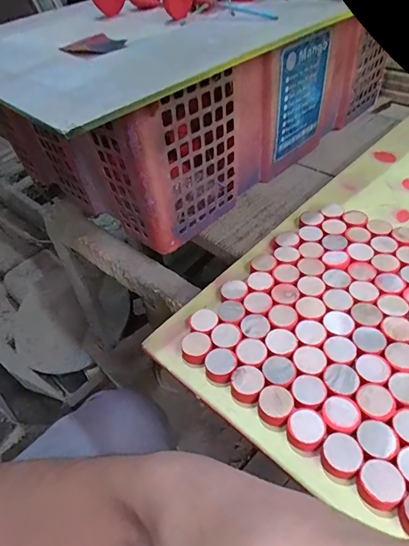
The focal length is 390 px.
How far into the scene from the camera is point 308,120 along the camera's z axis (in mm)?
452

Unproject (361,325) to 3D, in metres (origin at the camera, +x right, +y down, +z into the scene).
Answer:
(0.113, 0.037, 0.284)

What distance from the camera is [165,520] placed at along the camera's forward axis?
0.148 m

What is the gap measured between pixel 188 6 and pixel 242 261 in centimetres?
25.4

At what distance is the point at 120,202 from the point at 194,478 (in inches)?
11.01

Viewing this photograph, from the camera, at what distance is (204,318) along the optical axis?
303 millimetres

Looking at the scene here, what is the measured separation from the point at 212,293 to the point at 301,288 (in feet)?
0.245

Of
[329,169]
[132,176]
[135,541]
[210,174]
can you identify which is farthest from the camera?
[329,169]

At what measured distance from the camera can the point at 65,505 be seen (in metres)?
0.202

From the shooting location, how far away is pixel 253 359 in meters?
0.272

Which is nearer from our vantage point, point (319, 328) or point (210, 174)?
point (319, 328)

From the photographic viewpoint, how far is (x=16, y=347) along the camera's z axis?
1025mm

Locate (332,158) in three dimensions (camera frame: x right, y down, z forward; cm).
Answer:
(16.2, -14.5, 49.3)

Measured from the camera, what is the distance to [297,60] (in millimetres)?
382

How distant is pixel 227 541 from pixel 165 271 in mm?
293

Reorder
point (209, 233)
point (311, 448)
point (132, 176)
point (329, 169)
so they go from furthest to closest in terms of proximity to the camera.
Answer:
point (329, 169) > point (209, 233) > point (132, 176) > point (311, 448)

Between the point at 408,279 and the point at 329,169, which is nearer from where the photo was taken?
the point at 408,279

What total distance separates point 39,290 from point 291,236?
912 mm

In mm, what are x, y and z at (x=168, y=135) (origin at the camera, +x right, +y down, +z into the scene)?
(-29, -109, 305)

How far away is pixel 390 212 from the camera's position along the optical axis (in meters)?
0.381

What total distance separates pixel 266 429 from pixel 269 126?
30.0 centimetres

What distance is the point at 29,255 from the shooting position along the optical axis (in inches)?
48.69

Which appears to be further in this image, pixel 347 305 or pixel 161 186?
pixel 161 186
